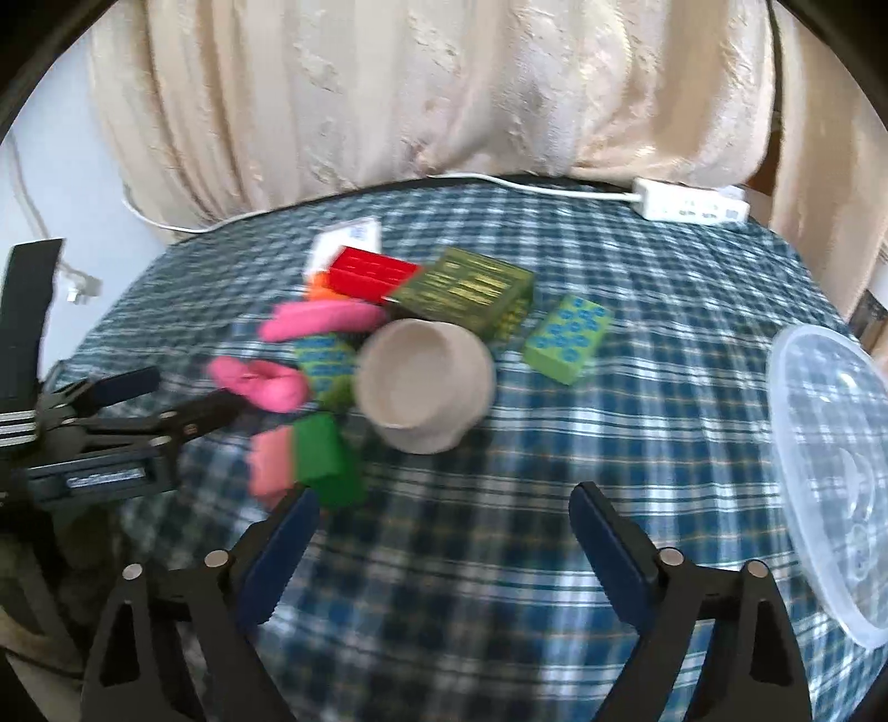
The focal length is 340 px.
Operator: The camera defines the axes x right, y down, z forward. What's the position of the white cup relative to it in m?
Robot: (-0.010, -0.006, 0.147)
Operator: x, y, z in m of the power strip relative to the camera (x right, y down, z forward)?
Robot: (0.246, -0.214, 0.285)
